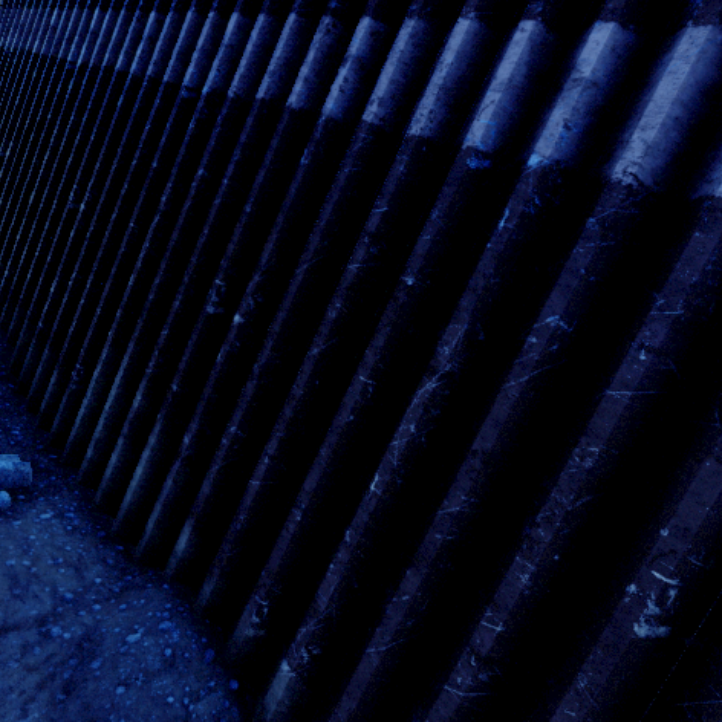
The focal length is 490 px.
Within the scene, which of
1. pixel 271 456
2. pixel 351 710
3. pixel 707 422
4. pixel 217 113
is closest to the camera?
pixel 707 422

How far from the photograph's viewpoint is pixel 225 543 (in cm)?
435

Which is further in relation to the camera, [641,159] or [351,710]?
[351,710]

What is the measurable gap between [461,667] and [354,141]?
148 inches

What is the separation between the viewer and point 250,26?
5016 millimetres

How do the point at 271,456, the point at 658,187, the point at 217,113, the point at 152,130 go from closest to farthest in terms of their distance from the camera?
the point at 658,187 < the point at 271,456 < the point at 217,113 < the point at 152,130

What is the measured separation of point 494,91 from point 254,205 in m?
2.37

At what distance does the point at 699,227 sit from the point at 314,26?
388cm

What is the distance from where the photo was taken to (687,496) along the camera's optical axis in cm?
261

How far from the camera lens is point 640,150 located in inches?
110

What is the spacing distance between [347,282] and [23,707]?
379 centimetres

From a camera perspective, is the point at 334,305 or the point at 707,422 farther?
the point at 334,305

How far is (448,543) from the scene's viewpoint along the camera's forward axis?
329cm

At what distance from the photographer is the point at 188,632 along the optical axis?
4261 millimetres

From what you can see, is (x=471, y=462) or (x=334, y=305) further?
(x=334, y=305)

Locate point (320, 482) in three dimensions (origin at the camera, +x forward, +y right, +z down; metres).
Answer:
(3.86, -0.33, 0.91)

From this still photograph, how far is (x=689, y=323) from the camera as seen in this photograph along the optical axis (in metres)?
2.68

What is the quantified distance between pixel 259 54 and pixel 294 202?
1.95m

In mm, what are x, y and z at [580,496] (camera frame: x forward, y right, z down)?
(2884, 1179, 718)

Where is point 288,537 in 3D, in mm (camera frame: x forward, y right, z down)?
(3969, -592, 1362)

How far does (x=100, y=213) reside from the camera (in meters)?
6.31

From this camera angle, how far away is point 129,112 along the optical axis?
6308mm

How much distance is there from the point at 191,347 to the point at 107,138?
12.7 feet
